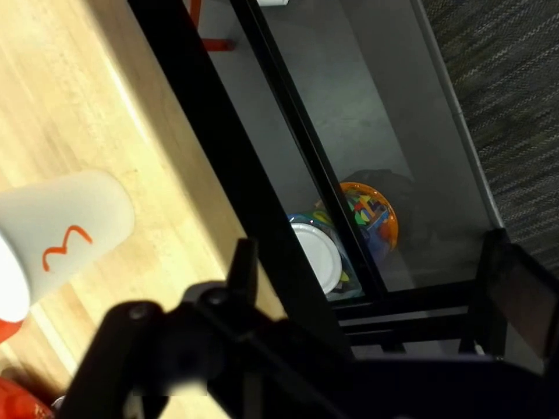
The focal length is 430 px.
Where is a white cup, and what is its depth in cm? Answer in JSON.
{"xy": [21, 236], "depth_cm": 23.1}
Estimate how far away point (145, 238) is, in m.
0.302
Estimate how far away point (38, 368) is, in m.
0.495
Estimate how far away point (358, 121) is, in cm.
122.3
